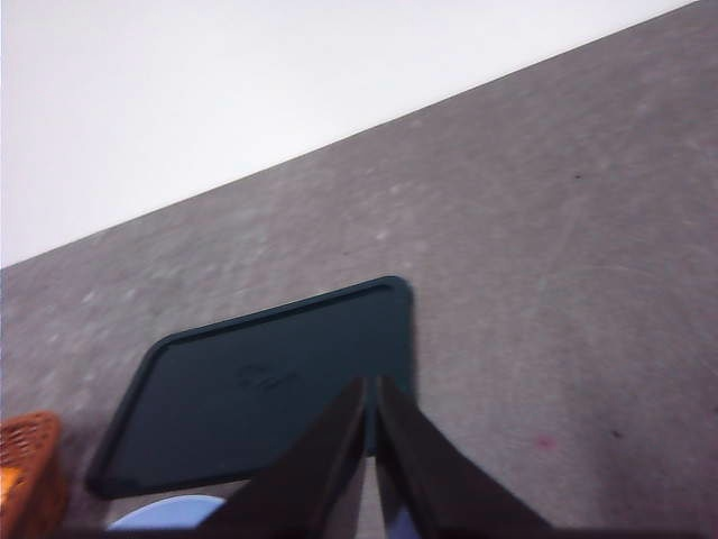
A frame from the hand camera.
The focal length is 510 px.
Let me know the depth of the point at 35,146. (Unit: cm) 74.8 centimetres.
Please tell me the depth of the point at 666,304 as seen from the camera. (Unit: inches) 12.6 inches.
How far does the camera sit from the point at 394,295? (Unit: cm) 41.6 centimetres.
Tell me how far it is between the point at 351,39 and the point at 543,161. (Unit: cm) 31.4 centimetres.
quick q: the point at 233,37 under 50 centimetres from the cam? No.
